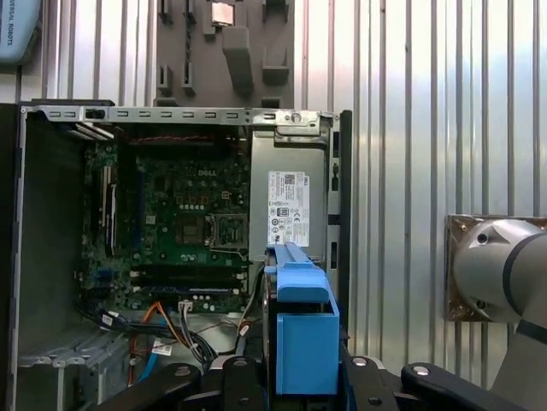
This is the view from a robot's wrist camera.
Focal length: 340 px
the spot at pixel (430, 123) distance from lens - 519 millimeters
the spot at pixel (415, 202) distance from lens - 516 millimeters
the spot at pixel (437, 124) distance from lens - 519 millimeters
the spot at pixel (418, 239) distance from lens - 514 millimeters
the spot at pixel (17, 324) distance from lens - 339 millimeters
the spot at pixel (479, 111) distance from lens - 520 millimeters
